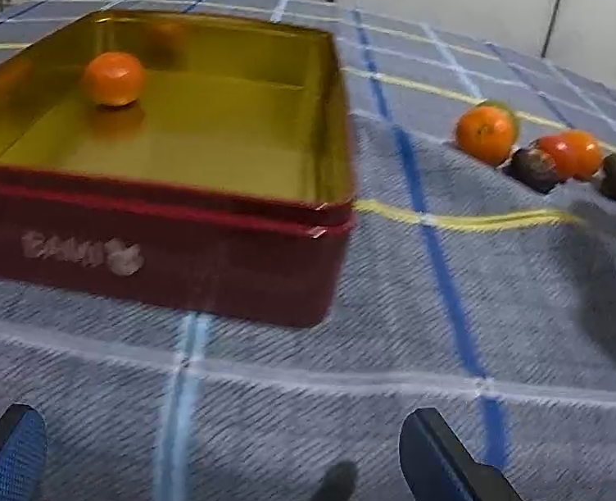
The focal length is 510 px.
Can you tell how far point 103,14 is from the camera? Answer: It's roughly 32.2 centimeters from the lens.
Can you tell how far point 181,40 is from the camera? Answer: It's roughly 34.3 centimeters from the lens.
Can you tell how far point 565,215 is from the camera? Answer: It's roughly 25.2 centimeters from the lens.
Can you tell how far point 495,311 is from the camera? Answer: It's roughly 21.0 centimeters from the lens.
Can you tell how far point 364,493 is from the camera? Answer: It's roughly 14.6 centimeters from the lens.
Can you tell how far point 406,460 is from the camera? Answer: It's roughly 10.8 centimeters from the lens.
